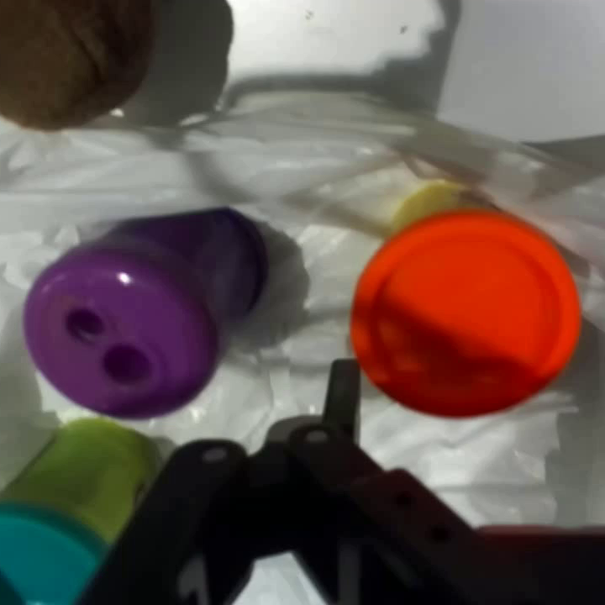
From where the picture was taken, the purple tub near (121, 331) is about 13.9 centimetres away.
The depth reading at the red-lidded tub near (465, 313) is 13.7 centimetres.
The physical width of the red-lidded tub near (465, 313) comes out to 5.0 centimetres.
